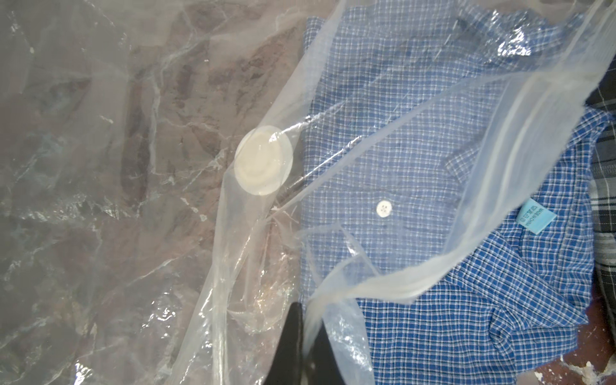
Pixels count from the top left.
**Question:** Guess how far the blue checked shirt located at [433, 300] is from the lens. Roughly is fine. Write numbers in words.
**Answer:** Eighteen centimetres.

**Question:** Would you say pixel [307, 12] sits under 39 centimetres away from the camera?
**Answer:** Yes.

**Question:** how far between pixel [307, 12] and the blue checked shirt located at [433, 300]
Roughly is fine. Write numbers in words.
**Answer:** Twenty-six centimetres.

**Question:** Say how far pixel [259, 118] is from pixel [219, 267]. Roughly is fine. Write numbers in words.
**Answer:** Twelve centimetres.

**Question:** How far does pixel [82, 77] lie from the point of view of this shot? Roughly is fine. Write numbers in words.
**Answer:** Eighteen centimetres.

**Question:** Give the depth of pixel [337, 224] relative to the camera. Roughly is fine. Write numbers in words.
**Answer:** Eighteen centimetres.

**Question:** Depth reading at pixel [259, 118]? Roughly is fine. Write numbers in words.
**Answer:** Nineteen centimetres.

